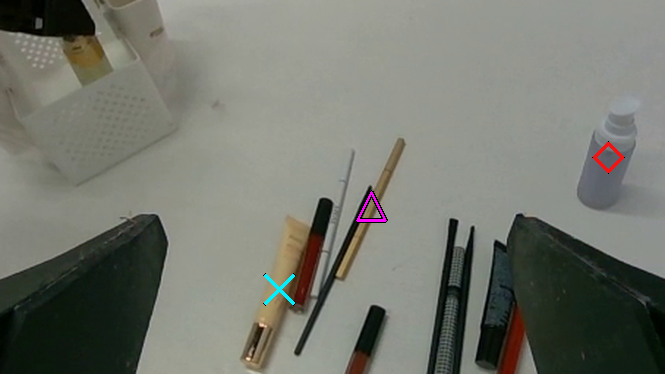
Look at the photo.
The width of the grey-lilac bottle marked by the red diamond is 0.030 metres.
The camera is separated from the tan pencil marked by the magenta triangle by 0.504 metres.
